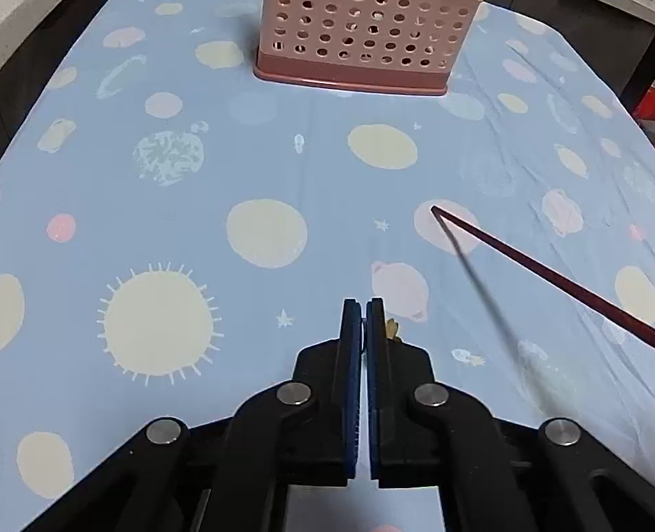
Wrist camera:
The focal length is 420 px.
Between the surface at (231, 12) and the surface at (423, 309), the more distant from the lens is the surface at (231, 12).
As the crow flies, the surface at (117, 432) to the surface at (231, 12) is sixteen inches.
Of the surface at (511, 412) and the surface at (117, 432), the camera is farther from the surface at (511, 412).
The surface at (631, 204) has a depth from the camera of thirteen inches.
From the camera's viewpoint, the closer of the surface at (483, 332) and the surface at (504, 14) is the surface at (483, 332).
